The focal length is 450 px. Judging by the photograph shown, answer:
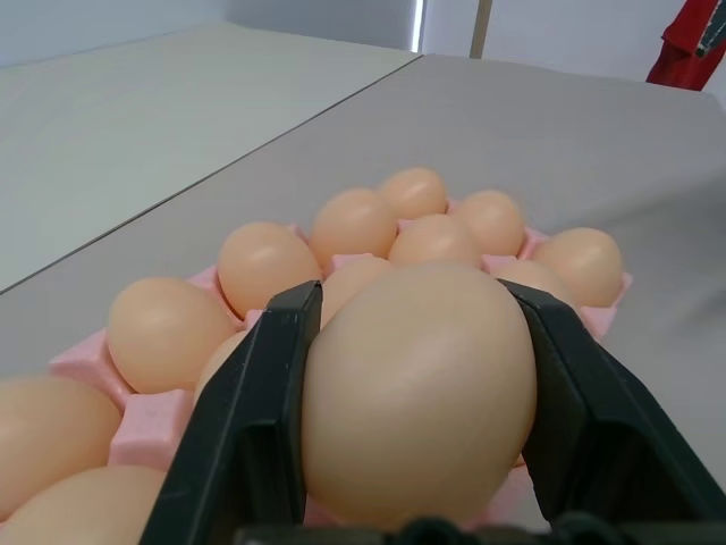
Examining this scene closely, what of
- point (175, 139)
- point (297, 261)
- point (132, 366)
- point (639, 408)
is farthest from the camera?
point (175, 139)

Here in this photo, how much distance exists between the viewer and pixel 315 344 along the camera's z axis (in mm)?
78

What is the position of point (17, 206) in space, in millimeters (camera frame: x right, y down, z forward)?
(-210, -42, 267)

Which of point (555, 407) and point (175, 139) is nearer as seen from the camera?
point (555, 407)

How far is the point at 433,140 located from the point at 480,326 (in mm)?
334

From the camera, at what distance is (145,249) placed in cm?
23.7

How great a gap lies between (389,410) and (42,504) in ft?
0.269

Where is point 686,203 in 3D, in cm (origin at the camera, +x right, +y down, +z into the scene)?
(22.8, -5.0, 31.0)

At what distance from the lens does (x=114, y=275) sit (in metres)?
0.219

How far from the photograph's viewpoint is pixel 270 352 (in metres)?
0.070

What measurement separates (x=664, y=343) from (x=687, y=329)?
1.9 centimetres

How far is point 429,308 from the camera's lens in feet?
0.242

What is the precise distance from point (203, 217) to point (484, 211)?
0.161m

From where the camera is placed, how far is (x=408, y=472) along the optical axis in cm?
6.5

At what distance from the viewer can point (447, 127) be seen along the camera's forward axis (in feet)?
1.323

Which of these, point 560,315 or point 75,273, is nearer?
point 560,315

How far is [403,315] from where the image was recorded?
7.4cm

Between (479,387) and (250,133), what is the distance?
351 mm

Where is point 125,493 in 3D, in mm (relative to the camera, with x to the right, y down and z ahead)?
(-54, 49, 99)

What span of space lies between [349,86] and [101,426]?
17.90 inches

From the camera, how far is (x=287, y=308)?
8.1cm

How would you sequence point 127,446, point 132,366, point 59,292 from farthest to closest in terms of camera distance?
point 59,292
point 132,366
point 127,446

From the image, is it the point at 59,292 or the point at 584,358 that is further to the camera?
the point at 59,292
